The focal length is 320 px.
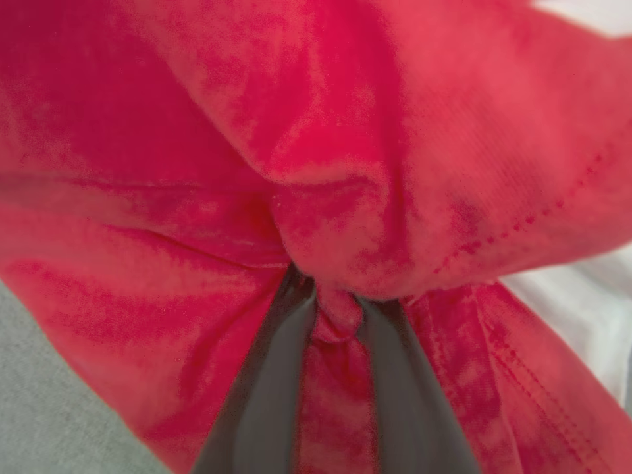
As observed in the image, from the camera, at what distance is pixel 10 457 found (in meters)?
0.121

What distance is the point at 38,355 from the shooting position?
0.118m

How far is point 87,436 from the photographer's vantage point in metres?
0.113

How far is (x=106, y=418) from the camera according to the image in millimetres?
110
